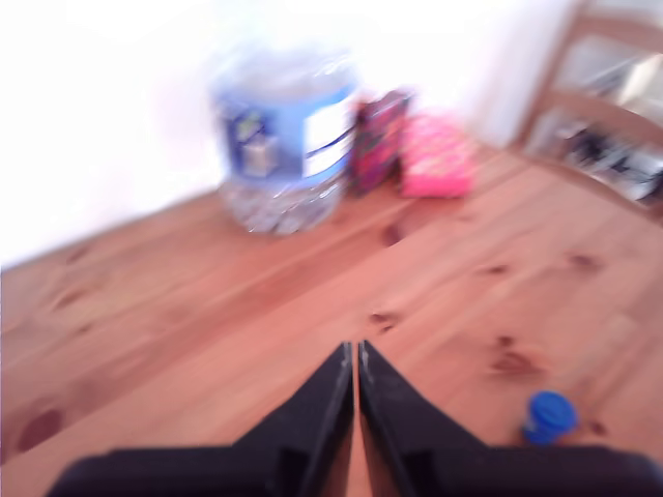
the reddish-brown wooden table near (207, 331) depth beyond the spot at pixel (373, 379): 37 centimeters
the spot at pixel (526, 361) camera range: 46 centimeters
pink box visible: 1
